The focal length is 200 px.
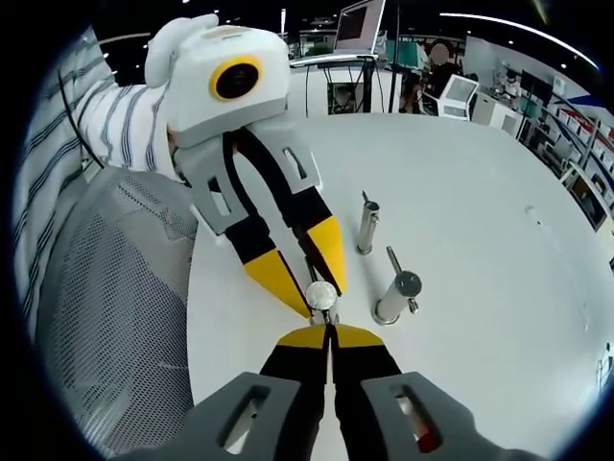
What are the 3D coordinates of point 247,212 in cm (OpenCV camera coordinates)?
(-4.0, -1.2, 10.6)

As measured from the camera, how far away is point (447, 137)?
410mm

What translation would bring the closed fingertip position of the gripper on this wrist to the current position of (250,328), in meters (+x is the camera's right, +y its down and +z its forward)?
(-0.067, 0.024, 0.040)

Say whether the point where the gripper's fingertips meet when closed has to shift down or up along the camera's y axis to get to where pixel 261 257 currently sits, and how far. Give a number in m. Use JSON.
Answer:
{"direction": "up", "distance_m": 0.050}

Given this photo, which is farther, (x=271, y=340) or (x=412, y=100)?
(x=412, y=100)

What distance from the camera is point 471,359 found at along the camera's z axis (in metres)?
0.125

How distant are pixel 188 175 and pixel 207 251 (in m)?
0.149

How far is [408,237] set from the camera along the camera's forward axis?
0.724 feet

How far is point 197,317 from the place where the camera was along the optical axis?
170 millimetres

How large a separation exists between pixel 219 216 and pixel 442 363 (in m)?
0.210

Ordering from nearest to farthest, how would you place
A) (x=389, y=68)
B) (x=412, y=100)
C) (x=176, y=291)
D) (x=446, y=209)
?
(x=176, y=291) → (x=446, y=209) → (x=389, y=68) → (x=412, y=100)

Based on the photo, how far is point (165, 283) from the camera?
0.643 ft

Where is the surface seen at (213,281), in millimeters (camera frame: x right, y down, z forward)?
(-116, 51, 197)

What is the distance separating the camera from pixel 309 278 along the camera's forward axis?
0.646ft

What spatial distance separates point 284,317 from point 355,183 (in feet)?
0.670

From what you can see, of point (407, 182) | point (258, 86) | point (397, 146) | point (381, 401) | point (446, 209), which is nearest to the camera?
point (381, 401)

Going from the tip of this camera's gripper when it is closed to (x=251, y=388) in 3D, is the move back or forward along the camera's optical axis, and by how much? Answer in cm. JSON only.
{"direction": "back", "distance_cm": 7.6}

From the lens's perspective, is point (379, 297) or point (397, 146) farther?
point (397, 146)

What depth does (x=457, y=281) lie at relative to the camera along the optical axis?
180mm

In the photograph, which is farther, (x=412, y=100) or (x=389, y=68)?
(x=412, y=100)

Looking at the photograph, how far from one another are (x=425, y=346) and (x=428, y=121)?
600mm

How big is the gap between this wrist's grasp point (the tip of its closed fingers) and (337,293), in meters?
0.026

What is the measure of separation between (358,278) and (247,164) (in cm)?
28.1

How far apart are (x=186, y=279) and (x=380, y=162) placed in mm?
349

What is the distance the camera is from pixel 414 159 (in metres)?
0.329

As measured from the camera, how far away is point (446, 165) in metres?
0.320

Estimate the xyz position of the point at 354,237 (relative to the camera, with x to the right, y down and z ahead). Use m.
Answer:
(0.039, 0.003, 0.225)
